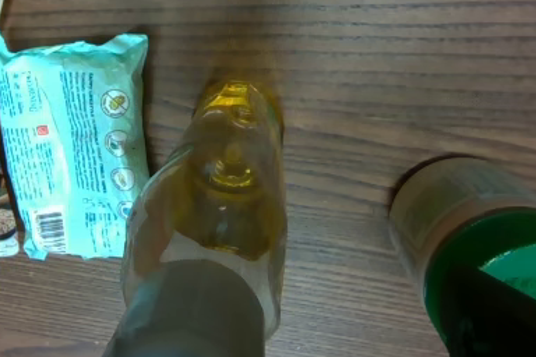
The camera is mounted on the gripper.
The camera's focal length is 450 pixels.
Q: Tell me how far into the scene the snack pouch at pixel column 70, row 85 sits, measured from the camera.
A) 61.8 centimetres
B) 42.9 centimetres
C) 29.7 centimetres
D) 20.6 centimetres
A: D
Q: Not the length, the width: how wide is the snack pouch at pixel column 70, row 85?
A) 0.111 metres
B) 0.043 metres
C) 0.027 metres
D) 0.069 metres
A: D
